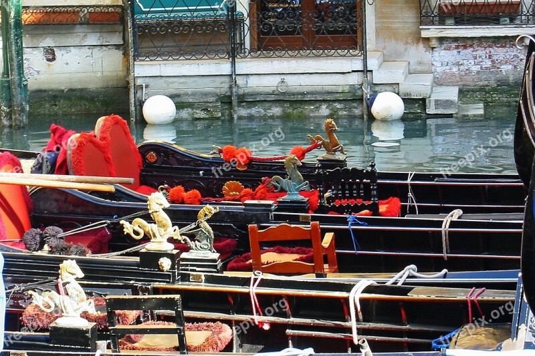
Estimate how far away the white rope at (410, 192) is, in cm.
981.8
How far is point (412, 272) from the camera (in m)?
6.845
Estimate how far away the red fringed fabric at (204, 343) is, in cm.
609.6
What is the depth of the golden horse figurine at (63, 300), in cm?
579.8
